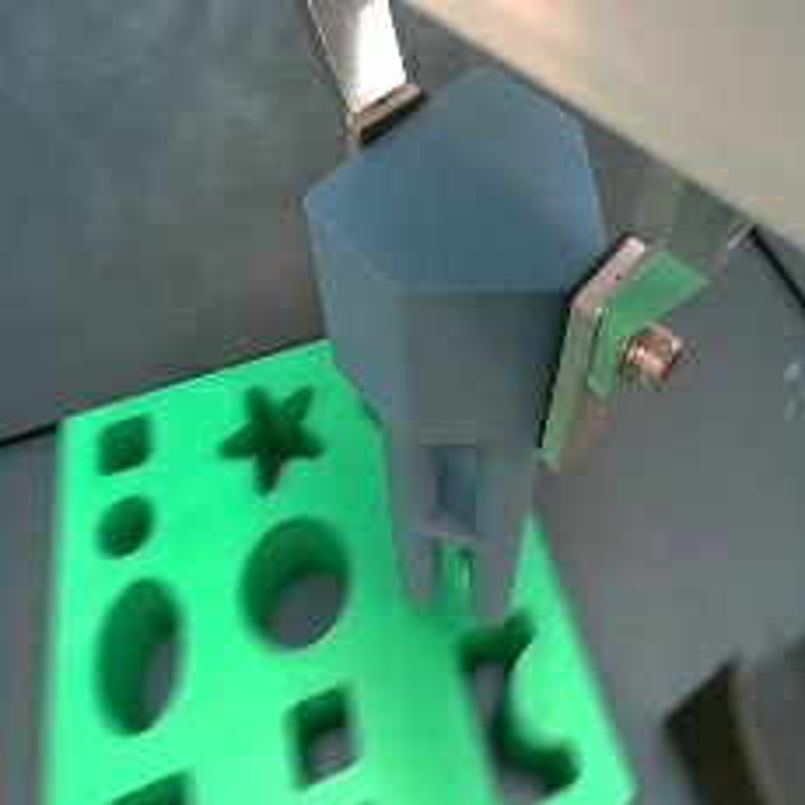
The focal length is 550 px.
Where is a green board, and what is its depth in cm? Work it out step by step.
Location: (187, 516)
Edge pixels: (54, 619), (568, 619)
Span in pixels = 568 − 54 = 514 px
Physical span ≈ 24.4 cm
Distance from the camera = focal length × physical span / span in pixels = 550 × 24.4 / 514 = 26.1 cm
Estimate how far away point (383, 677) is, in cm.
25.0
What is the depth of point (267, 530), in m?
0.28
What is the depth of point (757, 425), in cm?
38.1
